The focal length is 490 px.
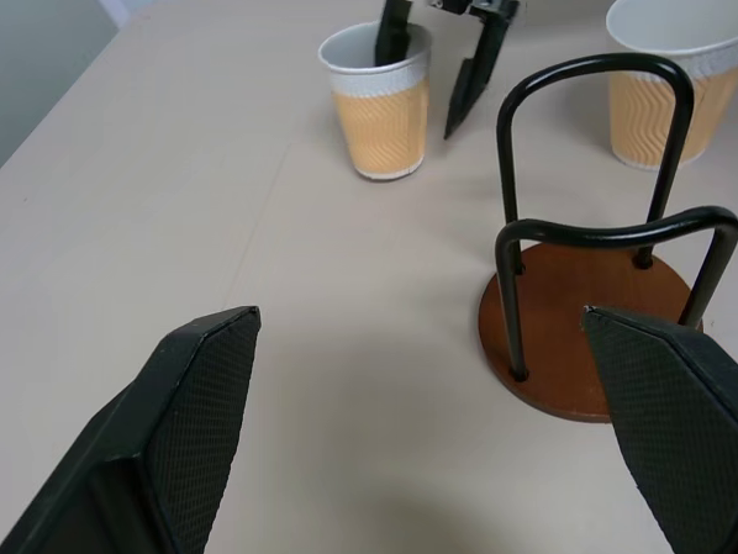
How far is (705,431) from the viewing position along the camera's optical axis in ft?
0.215

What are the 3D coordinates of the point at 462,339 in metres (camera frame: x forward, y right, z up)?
(0.265, 0.051, -0.034)

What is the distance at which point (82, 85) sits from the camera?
2.140ft

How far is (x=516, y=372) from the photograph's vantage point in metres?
0.229

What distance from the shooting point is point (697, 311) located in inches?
6.96

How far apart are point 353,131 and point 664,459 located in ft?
0.958

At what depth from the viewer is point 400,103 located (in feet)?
1.022

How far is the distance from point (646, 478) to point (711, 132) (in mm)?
286

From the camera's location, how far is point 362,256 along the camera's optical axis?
32.4 cm

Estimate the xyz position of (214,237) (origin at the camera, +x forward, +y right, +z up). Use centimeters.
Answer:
(37.8, -12.0, 3.1)

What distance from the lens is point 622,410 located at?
0.089 m

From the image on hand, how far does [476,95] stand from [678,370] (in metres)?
0.278

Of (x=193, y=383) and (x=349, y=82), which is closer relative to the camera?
(x=193, y=383)

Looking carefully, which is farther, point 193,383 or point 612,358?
point 612,358

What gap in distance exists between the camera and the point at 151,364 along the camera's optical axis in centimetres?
7.1

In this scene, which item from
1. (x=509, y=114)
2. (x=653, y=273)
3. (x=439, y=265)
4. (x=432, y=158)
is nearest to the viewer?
(x=509, y=114)

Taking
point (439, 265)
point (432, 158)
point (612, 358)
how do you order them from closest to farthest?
point (612, 358)
point (439, 265)
point (432, 158)

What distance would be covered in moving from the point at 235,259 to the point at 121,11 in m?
0.680

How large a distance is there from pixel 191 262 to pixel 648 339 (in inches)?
13.44

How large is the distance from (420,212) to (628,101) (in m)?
0.139

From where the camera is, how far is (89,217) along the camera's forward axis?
446mm

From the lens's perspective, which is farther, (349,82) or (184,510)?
(349,82)

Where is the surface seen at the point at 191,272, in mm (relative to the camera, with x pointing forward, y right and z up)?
(363, -132, 4)
